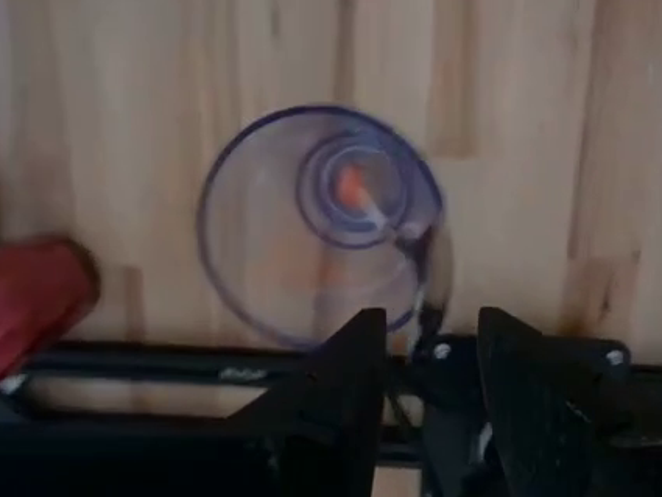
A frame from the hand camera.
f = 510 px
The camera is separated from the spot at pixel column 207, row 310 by 35 centimeters.
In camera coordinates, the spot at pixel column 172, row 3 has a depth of 30 centimeters.
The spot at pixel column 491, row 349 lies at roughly 9 centimeters from the camera.
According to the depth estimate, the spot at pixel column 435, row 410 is 31 centimeters from the camera.
